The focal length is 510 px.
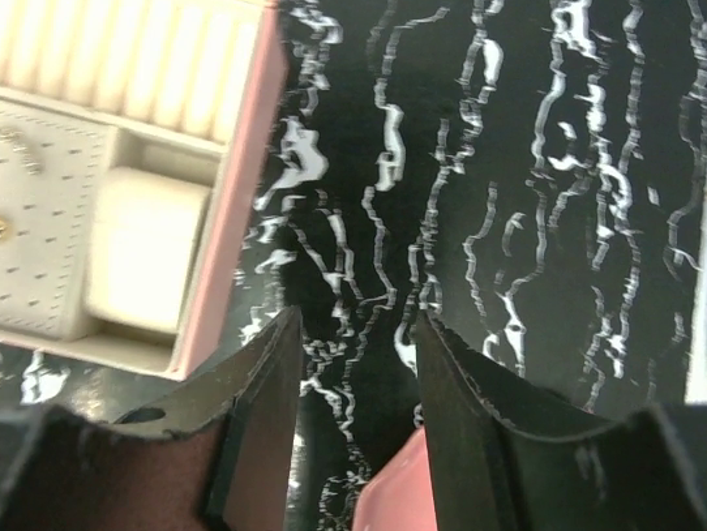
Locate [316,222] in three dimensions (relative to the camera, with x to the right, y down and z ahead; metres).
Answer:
(-0.022, -0.026, 0.306)

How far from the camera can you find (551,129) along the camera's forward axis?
0.313 m

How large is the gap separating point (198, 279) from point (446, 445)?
0.159 meters

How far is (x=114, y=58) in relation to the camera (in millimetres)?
231

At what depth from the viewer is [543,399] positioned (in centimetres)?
8.1

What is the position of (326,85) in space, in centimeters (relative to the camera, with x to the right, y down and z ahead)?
(-1.6, -10.8, 30.4)

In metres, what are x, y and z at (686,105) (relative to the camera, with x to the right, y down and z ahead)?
(0.214, -0.103, 0.317)

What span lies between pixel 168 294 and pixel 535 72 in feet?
0.820

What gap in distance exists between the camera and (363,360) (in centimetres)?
31.1

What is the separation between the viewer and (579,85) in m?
0.313

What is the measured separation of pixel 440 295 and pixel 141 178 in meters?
0.180

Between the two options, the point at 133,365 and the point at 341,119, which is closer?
the point at 133,365

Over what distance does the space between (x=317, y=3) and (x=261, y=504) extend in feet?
0.959

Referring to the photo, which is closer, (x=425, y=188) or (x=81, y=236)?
(x=81, y=236)

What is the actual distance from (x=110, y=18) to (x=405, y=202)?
0.179m

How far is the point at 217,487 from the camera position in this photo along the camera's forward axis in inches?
2.42

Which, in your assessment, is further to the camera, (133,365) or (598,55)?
(598,55)

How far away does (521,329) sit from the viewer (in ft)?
1.038

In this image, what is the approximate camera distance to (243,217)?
0.282 m

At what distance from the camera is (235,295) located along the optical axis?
30.5 cm

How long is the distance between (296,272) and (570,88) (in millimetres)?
205
